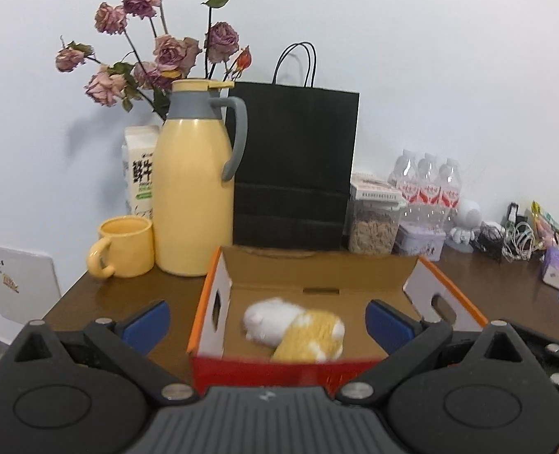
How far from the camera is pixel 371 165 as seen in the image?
69.6 centimetres

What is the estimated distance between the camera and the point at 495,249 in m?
0.676

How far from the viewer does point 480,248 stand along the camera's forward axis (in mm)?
705

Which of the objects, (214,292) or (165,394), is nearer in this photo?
(165,394)

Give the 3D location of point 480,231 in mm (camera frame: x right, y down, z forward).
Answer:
(548, 11, 708)

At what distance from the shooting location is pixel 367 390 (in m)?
0.061

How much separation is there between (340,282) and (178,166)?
30.7cm

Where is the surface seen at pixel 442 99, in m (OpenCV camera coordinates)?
(0.406, -0.313, 0.639)

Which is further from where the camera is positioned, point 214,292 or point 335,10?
point 335,10

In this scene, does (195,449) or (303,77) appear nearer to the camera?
(195,449)

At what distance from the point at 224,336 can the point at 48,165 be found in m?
0.718

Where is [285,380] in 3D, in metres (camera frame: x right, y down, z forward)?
(0.007, 0.136, 0.248)

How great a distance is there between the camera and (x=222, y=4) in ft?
1.151

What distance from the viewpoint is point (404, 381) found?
0.217ft

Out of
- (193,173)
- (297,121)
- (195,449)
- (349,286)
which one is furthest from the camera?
(297,121)

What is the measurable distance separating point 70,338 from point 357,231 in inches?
22.97

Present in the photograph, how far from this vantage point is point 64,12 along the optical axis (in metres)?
0.518

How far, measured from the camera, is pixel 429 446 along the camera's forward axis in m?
0.040

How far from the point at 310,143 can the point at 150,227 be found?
1.078 ft

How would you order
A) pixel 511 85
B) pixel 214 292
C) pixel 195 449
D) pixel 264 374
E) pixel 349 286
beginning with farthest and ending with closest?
pixel 511 85
pixel 349 286
pixel 214 292
pixel 264 374
pixel 195 449

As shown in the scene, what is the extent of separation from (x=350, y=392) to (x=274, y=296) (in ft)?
1.316

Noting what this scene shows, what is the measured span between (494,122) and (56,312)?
104.0 cm

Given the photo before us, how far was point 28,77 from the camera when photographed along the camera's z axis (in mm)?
572
